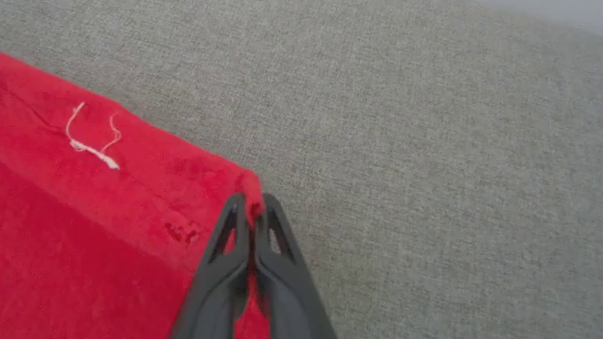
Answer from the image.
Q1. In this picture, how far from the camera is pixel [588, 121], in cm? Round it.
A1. Estimated at 25 cm.

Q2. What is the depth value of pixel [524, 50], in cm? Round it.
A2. Approximately 28 cm.

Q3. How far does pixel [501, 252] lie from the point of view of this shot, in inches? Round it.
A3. Its depth is about 8 in.

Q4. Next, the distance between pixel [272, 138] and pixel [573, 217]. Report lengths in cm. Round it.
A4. ~16 cm

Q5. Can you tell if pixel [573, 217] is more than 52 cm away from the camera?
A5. No.

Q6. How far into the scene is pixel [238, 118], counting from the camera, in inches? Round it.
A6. 8 in.

